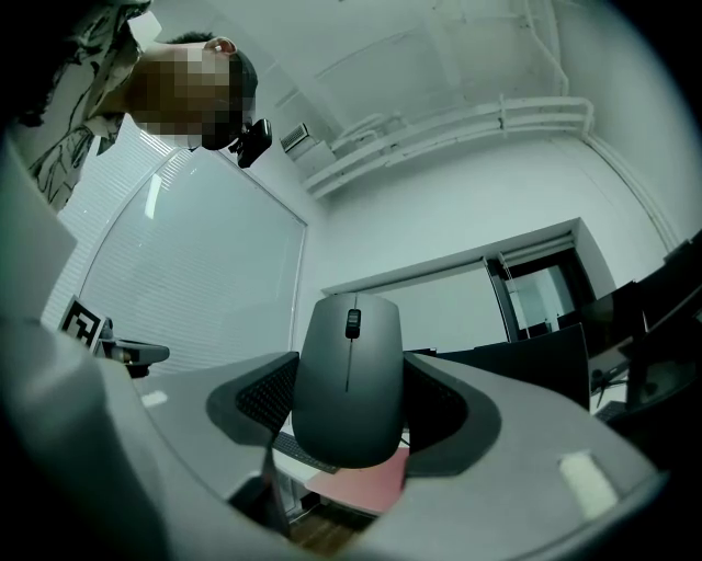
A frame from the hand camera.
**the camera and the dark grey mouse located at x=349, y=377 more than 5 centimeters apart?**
yep

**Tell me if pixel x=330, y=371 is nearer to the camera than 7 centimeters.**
nope

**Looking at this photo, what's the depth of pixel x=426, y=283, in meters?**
1.142 meters

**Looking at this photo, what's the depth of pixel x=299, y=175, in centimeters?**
156.1 centimeters

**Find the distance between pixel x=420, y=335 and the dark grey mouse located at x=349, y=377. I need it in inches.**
43.4 inches

